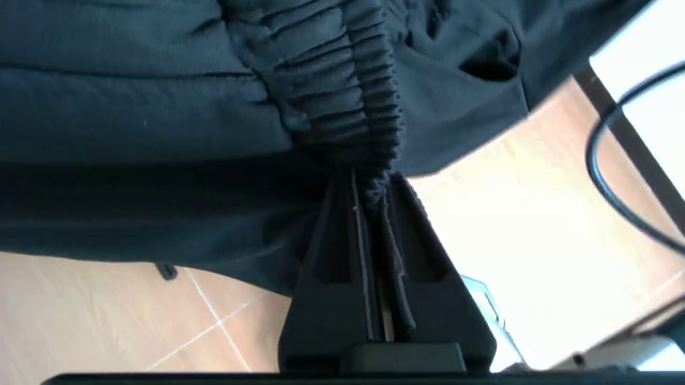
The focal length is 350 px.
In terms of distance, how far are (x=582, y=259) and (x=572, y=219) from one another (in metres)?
0.153

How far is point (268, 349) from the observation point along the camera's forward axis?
3.893ft

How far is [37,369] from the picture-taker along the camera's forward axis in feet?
3.738

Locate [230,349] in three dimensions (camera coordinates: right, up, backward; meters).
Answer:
(-0.366, -0.536, -1.183)

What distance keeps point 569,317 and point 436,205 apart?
637 millimetres

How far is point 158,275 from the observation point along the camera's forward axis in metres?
1.208

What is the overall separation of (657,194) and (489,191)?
667 mm

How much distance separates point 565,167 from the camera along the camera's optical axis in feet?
4.474

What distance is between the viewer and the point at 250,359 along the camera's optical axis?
1.180m

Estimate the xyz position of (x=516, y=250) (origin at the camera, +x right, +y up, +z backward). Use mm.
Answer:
(670, -219, -1298)

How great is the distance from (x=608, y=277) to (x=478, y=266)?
50.6 centimetres

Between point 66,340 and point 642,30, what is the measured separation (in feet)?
7.147

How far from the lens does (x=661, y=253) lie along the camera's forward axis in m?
1.320

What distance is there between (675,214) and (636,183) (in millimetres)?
171

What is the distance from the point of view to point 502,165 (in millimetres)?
1351

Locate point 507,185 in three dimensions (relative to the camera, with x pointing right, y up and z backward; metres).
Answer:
(0.657, 0.027, -1.338)

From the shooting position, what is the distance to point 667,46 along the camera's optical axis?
110.0cm

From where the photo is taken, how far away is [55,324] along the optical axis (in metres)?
1.164
